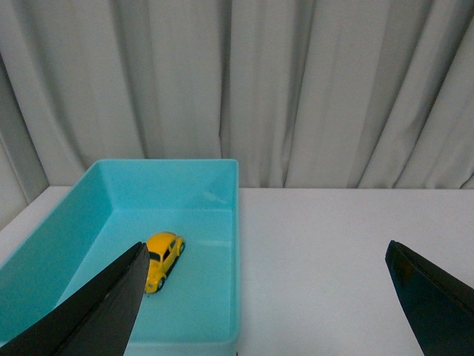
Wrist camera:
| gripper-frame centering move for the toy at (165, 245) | left 102 millimetres, down 195 millimetres |
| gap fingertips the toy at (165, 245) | 309 millimetres |
